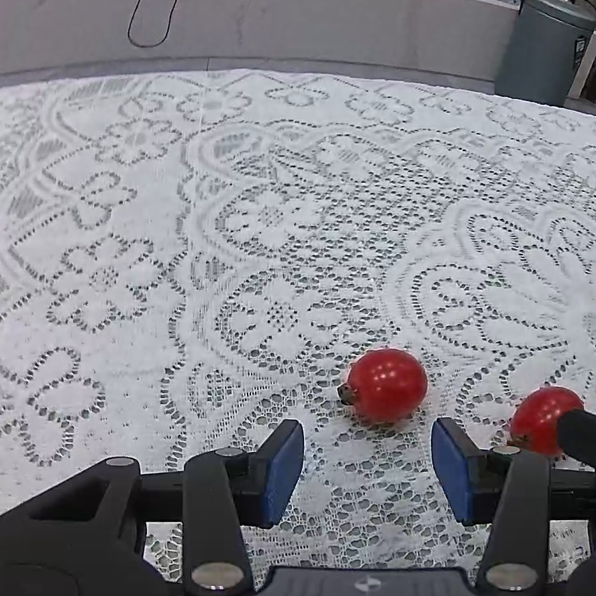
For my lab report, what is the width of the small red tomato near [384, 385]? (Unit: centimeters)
3.1 centimeters.

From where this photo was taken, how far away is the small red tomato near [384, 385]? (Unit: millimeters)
195 millimeters.

